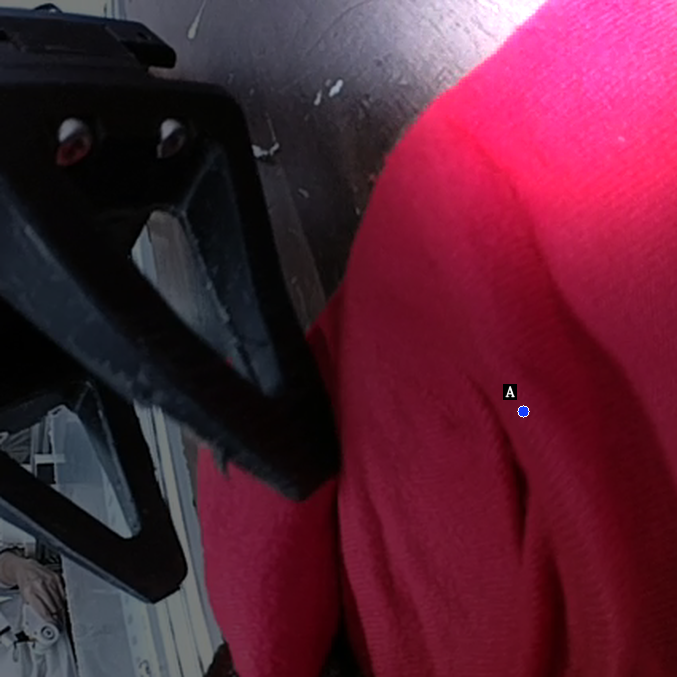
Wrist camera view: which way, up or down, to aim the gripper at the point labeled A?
up
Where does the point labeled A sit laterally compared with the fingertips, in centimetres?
2.6 centimeters to the right
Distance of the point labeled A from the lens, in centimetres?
5.6 centimeters
